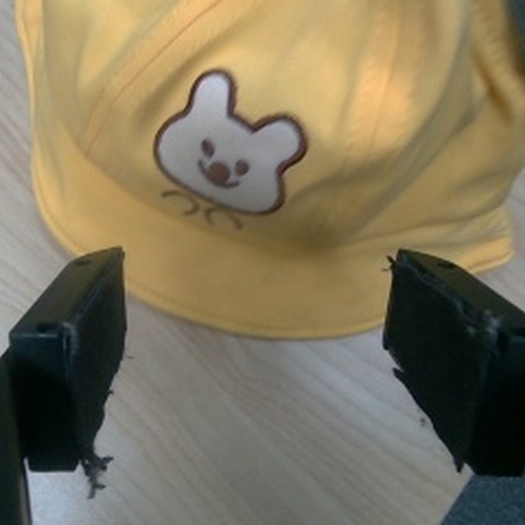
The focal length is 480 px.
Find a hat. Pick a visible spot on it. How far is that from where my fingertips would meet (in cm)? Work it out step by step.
Where the fingertips would meet: pixel (246, 289), depth ≈ 11.2 cm
Hat: pixel (278, 138), depth ≈ 13.3 cm
Ahead = object depth − fingertip depth = 13.3 − 11.2 = 2.1 cm
Right of the fingertips ≈ 1.1 cm
Down from the fingertips ≈ -4.1 cm
Straight-line distance = √(ahead² + right² + down²) = √(2.1² + 1.1² + (-4.1)²) = 4.7 cm
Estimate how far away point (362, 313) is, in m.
0.21
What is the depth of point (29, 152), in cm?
21.2
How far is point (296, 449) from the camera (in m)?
0.20
